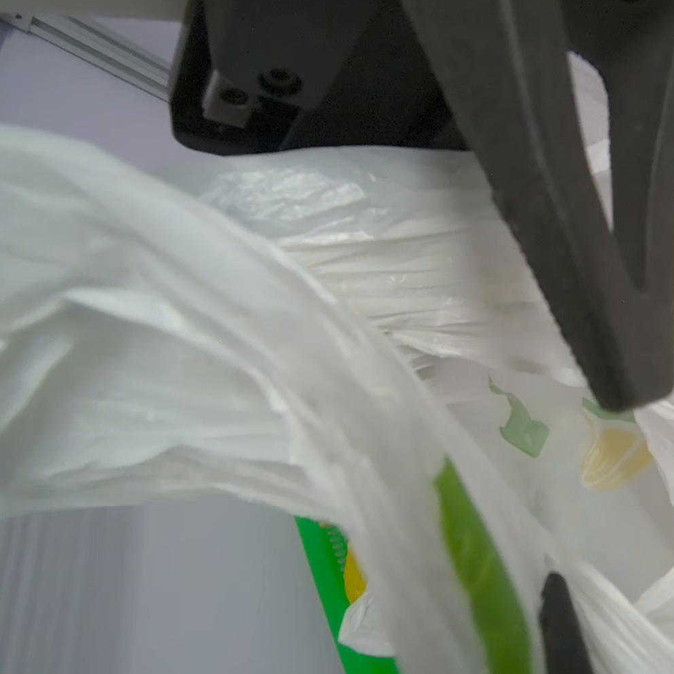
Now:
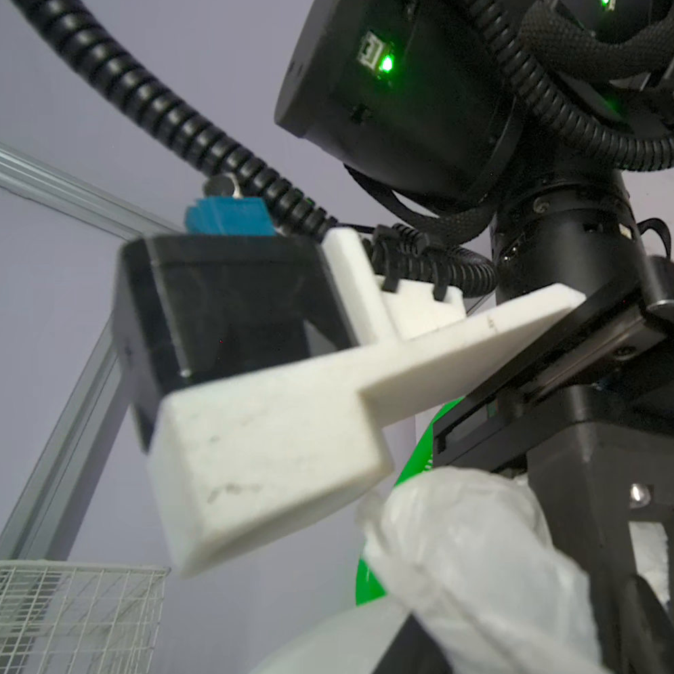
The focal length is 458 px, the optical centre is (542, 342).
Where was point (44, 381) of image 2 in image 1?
out of view
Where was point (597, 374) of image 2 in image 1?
moved
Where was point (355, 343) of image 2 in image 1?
out of view
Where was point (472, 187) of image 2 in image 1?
moved
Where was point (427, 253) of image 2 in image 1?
moved
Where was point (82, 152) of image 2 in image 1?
out of view
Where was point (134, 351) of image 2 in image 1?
moved
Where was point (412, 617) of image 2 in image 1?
moved
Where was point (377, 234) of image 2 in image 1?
moved
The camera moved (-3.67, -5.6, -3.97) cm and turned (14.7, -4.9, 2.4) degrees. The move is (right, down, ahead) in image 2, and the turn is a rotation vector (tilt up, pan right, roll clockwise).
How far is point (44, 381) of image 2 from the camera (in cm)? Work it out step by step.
In image 1: out of view, so can't triangulate
Depth: about 44.7 cm
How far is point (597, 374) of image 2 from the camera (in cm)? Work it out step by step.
In image 1: it moved, so can't triangulate
Depth: about 11.9 cm
